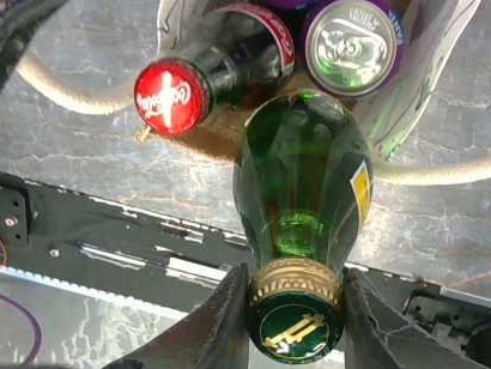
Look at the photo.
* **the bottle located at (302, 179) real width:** 4.5 cm
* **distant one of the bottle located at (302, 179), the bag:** the bag
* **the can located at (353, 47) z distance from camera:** 27.6 cm
